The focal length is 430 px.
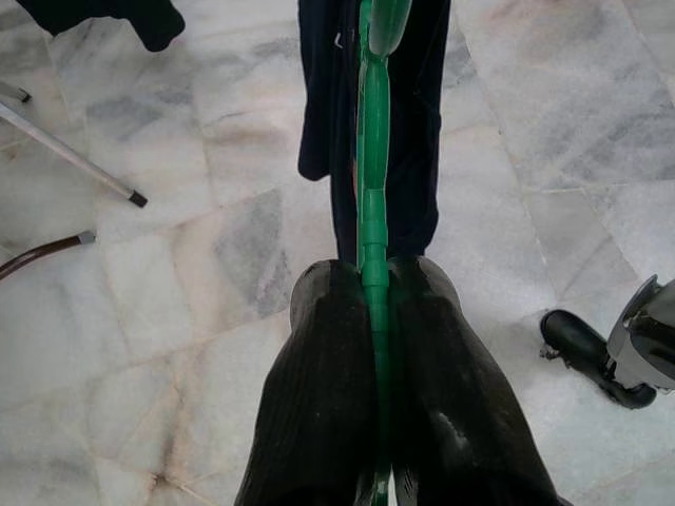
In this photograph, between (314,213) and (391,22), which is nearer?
(391,22)

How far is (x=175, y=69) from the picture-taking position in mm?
956

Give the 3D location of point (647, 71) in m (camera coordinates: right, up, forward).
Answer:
(0.593, 0.352, 0.818)

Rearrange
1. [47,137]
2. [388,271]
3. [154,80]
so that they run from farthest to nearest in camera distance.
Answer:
[154,80], [47,137], [388,271]

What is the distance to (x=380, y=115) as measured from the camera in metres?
0.10

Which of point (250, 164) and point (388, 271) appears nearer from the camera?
point (388, 271)

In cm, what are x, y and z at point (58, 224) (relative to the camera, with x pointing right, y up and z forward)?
(-60.9, 6.1, 90.5)

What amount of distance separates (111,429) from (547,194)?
3.023 feet

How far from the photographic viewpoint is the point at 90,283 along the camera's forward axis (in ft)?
2.83

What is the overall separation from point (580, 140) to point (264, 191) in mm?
618

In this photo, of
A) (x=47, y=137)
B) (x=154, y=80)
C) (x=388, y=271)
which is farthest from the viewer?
(x=154, y=80)

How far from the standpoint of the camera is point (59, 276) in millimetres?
874

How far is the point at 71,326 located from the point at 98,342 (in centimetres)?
7.3

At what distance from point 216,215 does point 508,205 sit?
22.38 inches

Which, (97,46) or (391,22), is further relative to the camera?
(97,46)

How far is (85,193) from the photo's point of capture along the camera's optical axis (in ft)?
3.00

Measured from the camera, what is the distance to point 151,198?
890mm

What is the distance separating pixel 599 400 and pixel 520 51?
0.68m

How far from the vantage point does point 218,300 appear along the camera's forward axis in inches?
32.17

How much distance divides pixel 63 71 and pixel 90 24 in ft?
0.43

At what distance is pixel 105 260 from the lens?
869 millimetres

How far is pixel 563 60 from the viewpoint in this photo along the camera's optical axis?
846 millimetres

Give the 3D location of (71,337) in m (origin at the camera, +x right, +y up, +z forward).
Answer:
(-0.540, -0.171, 0.841)
